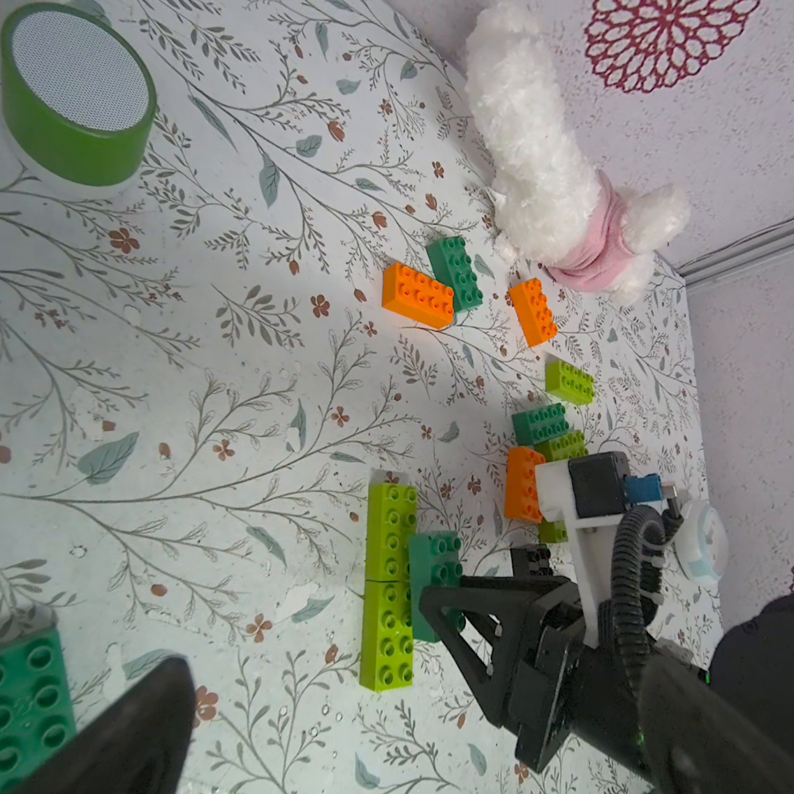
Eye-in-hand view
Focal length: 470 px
Figure out whether the small lime green lego brick at pixel (389, 641) lies left or right of the hand.
Answer:
left
Please report the left/right offset of the orange lego brick at pixel (417, 295) from the gripper.
Answer:
left by 0.006 metres
